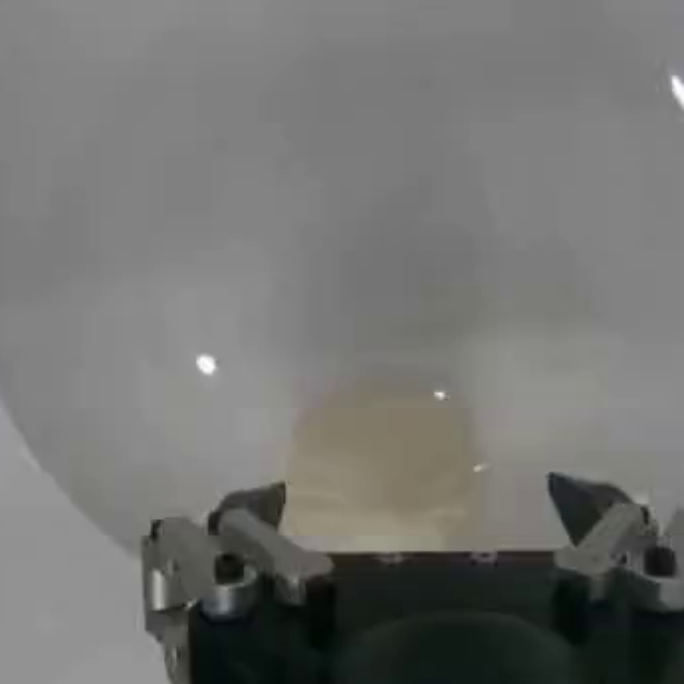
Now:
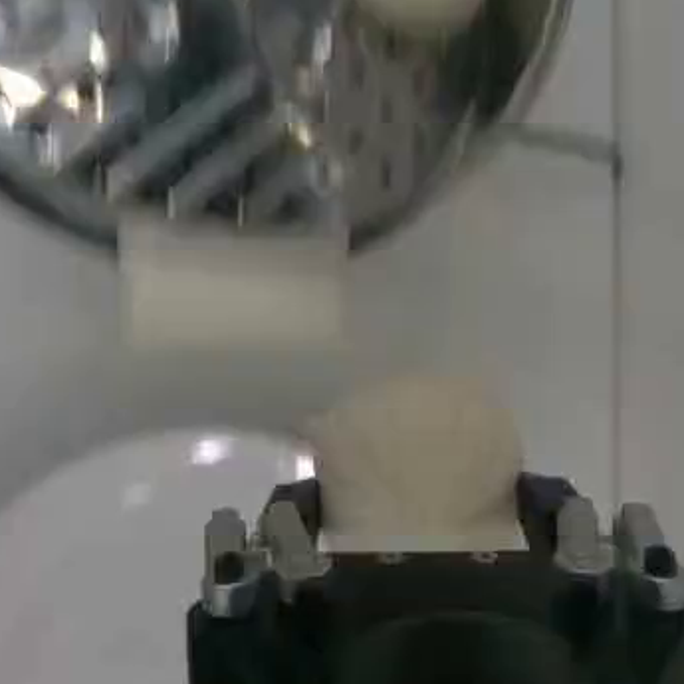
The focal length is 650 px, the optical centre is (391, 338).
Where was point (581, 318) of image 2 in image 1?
out of view
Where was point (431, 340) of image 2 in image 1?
out of view
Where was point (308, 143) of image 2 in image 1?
out of view
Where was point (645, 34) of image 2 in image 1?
out of view
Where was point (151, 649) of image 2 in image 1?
[323, 208]
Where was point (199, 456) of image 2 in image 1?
out of view
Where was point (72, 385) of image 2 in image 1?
out of view
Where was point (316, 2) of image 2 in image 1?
out of view
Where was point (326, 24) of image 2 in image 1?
out of view
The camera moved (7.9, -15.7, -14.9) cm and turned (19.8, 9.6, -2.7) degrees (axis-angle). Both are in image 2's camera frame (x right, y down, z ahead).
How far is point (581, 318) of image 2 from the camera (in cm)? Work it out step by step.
Match in image 1: out of view, so can't triangulate
Estimated depth ≈ 51.9 cm
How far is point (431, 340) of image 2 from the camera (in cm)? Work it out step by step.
Match in image 1: out of view, so can't triangulate
Estimated depth ≈ 47.9 cm
